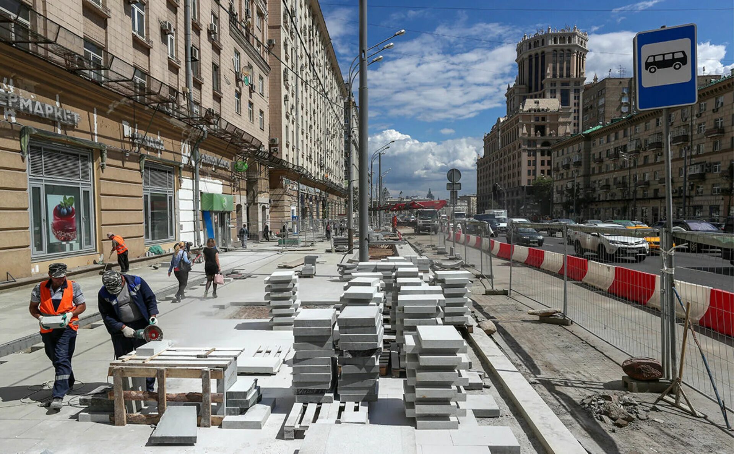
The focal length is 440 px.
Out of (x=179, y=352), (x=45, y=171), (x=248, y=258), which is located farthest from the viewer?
(x=248, y=258)

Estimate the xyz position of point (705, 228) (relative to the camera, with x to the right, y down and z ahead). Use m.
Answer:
(17.17, 0.09, 22.08)

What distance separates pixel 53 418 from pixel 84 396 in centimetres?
41

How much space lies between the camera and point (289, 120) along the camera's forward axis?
1667 inches

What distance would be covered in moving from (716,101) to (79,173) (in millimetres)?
59422

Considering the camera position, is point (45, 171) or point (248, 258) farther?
point (248, 258)

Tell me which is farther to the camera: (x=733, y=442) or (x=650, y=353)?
(x=650, y=353)

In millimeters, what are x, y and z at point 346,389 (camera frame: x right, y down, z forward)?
(-222, 1804, 4816)

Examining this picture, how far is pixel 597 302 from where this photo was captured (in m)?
7.80

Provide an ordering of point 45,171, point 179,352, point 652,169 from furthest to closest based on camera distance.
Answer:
point 652,169, point 45,171, point 179,352

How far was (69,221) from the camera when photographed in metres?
14.0

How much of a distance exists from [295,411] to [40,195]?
12.4 meters

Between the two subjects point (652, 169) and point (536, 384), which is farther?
point (652, 169)

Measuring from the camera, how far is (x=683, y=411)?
4.74m

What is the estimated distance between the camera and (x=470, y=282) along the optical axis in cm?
812

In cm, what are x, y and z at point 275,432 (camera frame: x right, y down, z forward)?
(-94, 210, 445)

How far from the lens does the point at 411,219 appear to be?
7819cm

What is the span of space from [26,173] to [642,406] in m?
14.9

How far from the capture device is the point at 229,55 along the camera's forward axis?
28156 mm

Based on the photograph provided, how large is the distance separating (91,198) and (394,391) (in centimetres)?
1409

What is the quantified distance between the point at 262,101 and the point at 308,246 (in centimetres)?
1318

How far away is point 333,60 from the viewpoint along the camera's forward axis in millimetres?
72625

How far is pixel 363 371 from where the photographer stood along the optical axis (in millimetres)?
4820
